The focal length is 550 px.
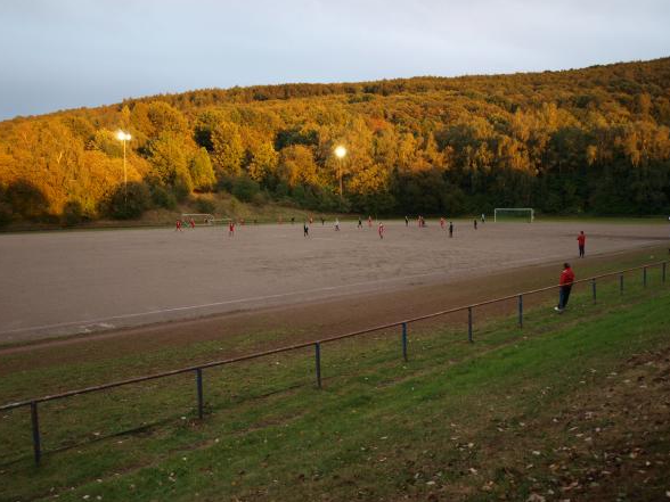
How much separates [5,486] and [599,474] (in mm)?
7021

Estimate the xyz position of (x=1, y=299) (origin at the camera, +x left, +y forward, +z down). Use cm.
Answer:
(1305, 2159, 192)

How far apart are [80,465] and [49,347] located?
325 inches

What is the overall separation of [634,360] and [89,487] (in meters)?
8.52

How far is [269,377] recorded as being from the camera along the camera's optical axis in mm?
11685

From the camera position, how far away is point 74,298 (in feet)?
71.4

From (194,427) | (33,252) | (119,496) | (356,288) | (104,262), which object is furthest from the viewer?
(33,252)

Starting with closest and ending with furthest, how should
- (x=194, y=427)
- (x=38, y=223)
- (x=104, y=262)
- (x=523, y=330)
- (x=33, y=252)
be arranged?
(x=194, y=427) → (x=523, y=330) → (x=104, y=262) → (x=33, y=252) → (x=38, y=223)

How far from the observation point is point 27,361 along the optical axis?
13.3m

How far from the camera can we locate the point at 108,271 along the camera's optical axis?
29.7 metres

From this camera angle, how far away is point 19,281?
85.7 feet

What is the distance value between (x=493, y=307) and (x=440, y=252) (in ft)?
65.2

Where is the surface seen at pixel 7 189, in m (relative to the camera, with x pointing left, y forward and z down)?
(45.80, 77.09, -8.59)

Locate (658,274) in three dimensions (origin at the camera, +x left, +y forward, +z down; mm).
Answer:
(-13705, 23331, 1018)

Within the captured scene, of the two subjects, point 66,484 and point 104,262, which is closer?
point 66,484

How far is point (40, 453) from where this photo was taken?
25.8 ft

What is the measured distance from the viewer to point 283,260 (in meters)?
34.2

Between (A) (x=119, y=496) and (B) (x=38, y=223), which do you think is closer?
(A) (x=119, y=496)

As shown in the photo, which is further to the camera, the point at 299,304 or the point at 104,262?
the point at 104,262

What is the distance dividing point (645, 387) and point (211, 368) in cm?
864

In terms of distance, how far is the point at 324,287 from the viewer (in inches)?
935

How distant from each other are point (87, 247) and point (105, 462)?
41595 mm

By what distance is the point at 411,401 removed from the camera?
9.29 metres
